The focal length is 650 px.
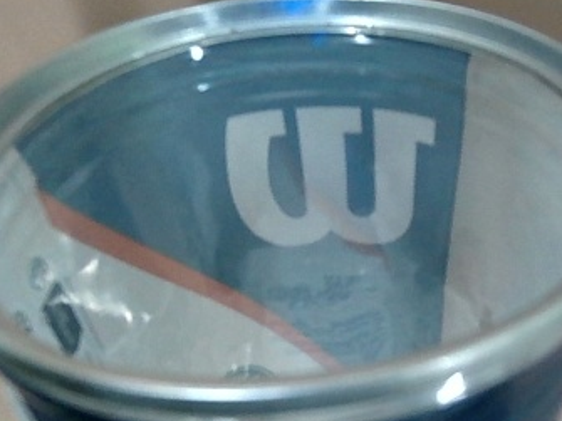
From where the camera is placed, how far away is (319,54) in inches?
4.65

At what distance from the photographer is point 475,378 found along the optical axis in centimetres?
5.7

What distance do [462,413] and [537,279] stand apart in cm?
5.8

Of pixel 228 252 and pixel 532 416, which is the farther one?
pixel 228 252

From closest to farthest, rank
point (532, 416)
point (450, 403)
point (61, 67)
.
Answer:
1. point (450, 403)
2. point (532, 416)
3. point (61, 67)

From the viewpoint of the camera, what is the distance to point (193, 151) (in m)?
0.124

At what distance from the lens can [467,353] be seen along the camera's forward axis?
5.8 cm

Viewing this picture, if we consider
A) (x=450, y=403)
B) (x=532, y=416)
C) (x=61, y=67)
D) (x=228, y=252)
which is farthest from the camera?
(x=228, y=252)

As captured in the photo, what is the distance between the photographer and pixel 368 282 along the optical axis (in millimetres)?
135

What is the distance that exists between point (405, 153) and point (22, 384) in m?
0.080

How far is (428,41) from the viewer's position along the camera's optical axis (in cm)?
11.2

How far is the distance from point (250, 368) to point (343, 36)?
0.071 m

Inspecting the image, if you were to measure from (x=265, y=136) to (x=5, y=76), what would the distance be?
0.058 metres

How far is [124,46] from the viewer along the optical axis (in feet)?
0.380

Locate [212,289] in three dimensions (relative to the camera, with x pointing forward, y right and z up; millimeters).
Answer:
(136, -14, -16)

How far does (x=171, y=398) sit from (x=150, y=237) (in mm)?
72

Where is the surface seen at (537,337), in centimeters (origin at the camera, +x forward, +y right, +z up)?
(6.3, 2.6, -1.3)

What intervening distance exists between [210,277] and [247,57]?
0.144ft

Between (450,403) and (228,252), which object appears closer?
(450,403)

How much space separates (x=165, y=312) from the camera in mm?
131

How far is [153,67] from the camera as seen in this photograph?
11.8 cm

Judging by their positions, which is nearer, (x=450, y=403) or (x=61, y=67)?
(x=450, y=403)

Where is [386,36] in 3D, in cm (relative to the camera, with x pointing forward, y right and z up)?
(11.4, 1.8, 3.0)
